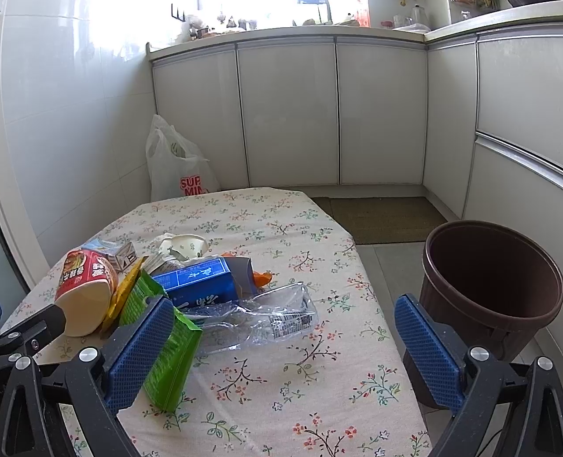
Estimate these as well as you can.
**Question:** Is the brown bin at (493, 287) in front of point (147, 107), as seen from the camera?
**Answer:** yes

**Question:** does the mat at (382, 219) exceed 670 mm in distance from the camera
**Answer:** yes

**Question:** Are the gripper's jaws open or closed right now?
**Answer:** The gripper is open, with its jaws spread wide apart.

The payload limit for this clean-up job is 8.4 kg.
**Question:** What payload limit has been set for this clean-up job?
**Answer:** The payload limit is 8.4 kg.

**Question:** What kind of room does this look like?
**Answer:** A kitchen with pale cabinets.

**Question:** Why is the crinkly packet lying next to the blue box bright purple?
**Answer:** It's green, not purple.

